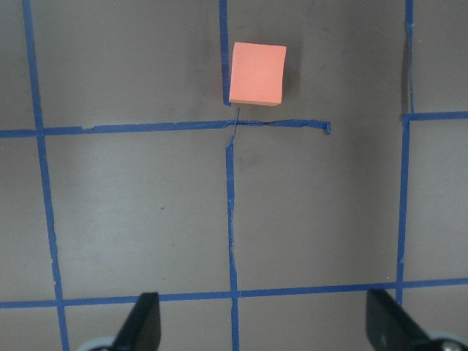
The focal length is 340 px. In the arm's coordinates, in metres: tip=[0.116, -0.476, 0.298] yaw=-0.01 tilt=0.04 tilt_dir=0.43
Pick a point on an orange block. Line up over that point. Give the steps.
Orange block: pixel (257, 63)
Where the gripper would land: (237, 200)
Error right in the image ≈ 0.024 m
Error up in the image ≈ 0.163 m
Image right, in the arm's axes = (cos(yaw), sin(yaw)) = (cos(-0.01), sin(-0.01)) = (1.000, -0.010)
Image up, in the arm's axes = (-sin(yaw), cos(yaw)) = (0.010, 1.000)
Move = error right · image right + error up · image up = 0.024 · (1.000, -0.010) + 0.163 · (0.010, 1.000) = (0.026, 0.163) m
New position = tip + move = (0.116, -0.476) + (0.026, 0.163) = (0.142, -0.313) m
Length of the move = √(0.026² + 0.163²) = 0.165 m
Lined up already (within 0.02 m)? 0.165 ≥ 0.02, so no
